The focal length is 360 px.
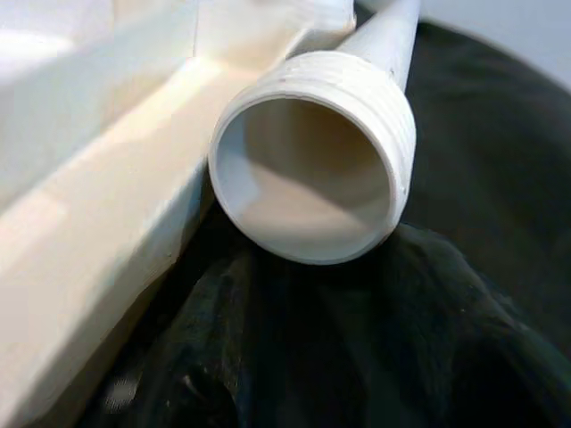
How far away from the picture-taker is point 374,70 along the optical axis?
0.087 metres

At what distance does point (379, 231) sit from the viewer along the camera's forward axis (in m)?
0.078

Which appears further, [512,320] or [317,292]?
[317,292]

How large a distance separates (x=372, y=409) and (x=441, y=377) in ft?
0.077

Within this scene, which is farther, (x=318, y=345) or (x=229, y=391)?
(x=318, y=345)

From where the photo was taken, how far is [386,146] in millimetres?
70

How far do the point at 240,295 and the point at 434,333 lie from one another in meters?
0.037

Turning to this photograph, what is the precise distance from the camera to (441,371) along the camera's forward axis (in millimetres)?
64

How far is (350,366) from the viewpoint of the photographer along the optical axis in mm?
87

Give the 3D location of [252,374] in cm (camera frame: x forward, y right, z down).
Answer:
(7.0, -0.6, 3.2)

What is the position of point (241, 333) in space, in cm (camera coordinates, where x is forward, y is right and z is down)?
(6.8, -0.8, 2.3)

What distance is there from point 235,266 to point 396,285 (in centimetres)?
3.5

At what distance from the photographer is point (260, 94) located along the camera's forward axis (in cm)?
7.3

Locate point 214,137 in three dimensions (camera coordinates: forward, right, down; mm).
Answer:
(83, -16, -17)

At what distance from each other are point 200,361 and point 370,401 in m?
0.044

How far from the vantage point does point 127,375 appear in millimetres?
73

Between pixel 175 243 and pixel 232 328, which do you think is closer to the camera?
pixel 232 328

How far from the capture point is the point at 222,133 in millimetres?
83

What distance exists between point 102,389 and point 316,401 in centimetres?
4.6

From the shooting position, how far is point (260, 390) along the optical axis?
0.080 m

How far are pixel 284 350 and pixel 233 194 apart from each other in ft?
0.130
